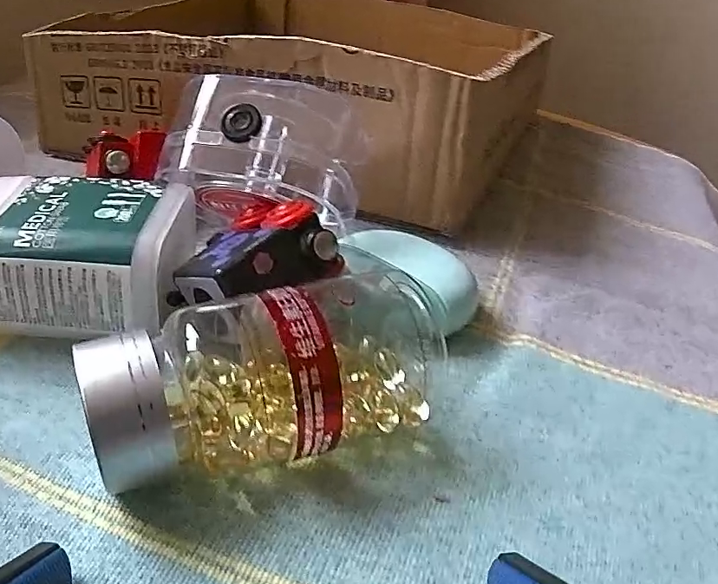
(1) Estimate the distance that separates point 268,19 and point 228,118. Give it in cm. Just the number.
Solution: 33.9
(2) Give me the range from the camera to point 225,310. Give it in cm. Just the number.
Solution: 16.0
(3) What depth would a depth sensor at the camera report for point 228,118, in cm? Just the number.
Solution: 21.7
